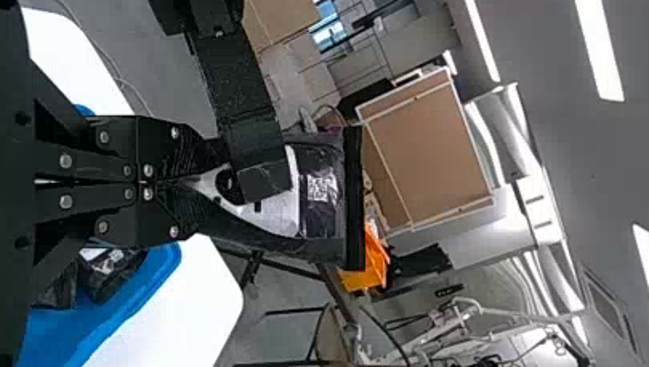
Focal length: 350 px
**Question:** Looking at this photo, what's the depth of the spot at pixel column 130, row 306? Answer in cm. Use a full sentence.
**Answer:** Looking through the camera, the spot at pixel column 130, row 306 is about 38.0 cm away.

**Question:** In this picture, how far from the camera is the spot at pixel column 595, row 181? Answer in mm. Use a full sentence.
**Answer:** The estimated depth of the spot at pixel column 595, row 181 from the camera is 3270 mm.

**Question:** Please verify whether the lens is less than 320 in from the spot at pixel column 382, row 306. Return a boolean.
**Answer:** true

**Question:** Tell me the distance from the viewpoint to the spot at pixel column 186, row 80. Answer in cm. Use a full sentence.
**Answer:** From the lens, the spot at pixel column 186, row 80 is about 250.2 cm away.

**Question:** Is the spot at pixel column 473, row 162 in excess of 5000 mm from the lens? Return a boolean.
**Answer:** false

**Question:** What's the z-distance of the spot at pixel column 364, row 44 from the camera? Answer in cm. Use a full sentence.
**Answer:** Along the camera's viewing axis, the spot at pixel column 364, row 44 is 513.4 cm out.

